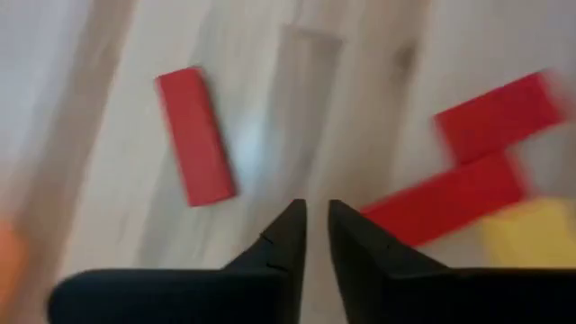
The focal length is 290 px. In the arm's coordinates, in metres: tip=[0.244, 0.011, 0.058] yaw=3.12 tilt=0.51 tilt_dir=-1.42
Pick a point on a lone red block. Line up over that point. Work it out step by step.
Lone red block: pixel (195, 135)
Spot straight below the gripper: (318, 213)
Offset right in the image ≈ -0.064 m
Offset up in the image ≈ 0.042 m
Image right, in the arm's axes = (cos(yaw), sin(yaw)) = (cos(3.12), sin(3.12)) = (-1.000, 0.022)
Image up, in the arm's axes = (-sin(yaw), cos(yaw)) = (-0.022, -1.000)
Move = offset right × image right + offset up × image up = -0.064 × (-1.000, 0.022) + 0.042 × (-0.022, -1.000) = (0.063, -0.043) m
Goal = tip + move = (0.244, 0.011) + (0.063, -0.043) = (0.307, -0.032) m
Length of the move = √(0.063² + (-0.043)²) = 0.076 m
Lined up before the move (within 0.02 m)? 0.076 ≥ 0.02, so no
